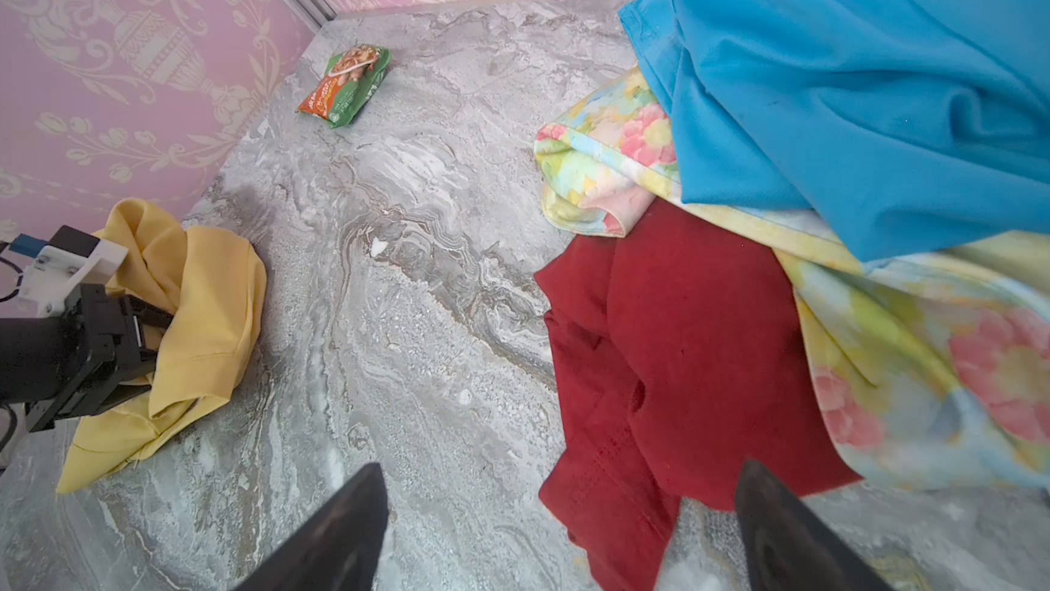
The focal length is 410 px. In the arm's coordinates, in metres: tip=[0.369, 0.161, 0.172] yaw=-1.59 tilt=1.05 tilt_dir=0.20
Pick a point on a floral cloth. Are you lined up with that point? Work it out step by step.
Floral cloth: pixel (971, 347)
Where the gripper would land, going straight down: (650, 498)
Offset right in the image ≈ 0.132 m
Offset up in the image ≈ 0.043 m
Image right, in the arm's axes = (cos(yaw), sin(yaw)) = (cos(-1.59), sin(-1.59)) = (-0.019, -1.000)
Image up, in the arm's axes = (-sin(yaw), cos(yaw)) = (1.000, -0.019)
Move = offset right × image right + offset up × image up = 0.132 × (-0.019, -1.000) + 0.043 × (1.000, -0.019) = (0.040, -0.133) m
Goal = tip + move = (0.369, 0.161) + (0.040, -0.133) = (0.409, 0.028) m
Length of the move = √(0.040² + (-0.133)²) = 0.139 m
Lined up (within 0.02 m)? 0.139 ≥ 0.02, so no
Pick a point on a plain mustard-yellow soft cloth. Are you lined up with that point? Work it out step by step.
Plain mustard-yellow soft cloth: pixel (193, 271)
Where the gripper would land, going straight down: (650, 498)
Offset right in the image ≈ -0.386 m
Offset up in the image ≈ 0.173 m
Image right, in the arm's axes = (cos(yaw), sin(yaw)) = (cos(-1.59), sin(-1.59)) = (-0.019, -1.000)
Image up, in the arm's axes = (-sin(yaw), cos(yaw)) = (1.000, -0.019)
Move = offset right × image right + offset up × image up = -0.386 × (-0.019, -1.000) + 0.173 × (1.000, -0.019) = (0.180, 0.383) m
Goal = tip + move = (0.369, 0.161) + (0.180, 0.383) = (0.549, 0.544) m
Length of the move = √(0.180² + 0.383²) = 0.423 m
Lined up (within 0.02 m)? 0.423 ≥ 0.02, so no
